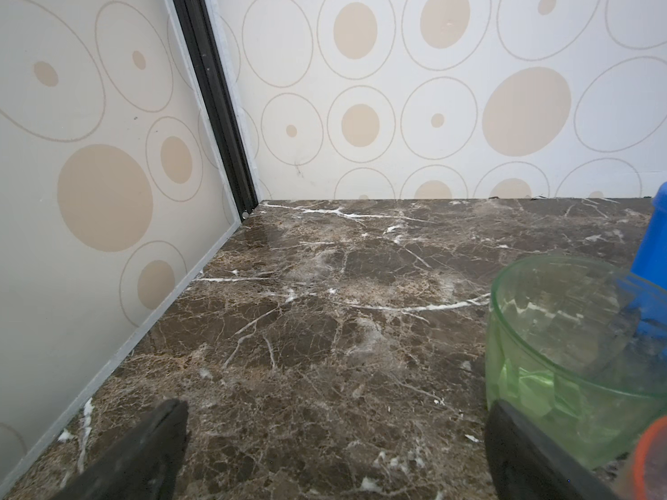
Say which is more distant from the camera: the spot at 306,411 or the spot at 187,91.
the spot at 187,91
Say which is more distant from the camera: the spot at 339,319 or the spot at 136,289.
the spot at 136,289
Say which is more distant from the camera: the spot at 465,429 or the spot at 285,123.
the spot at 285,123
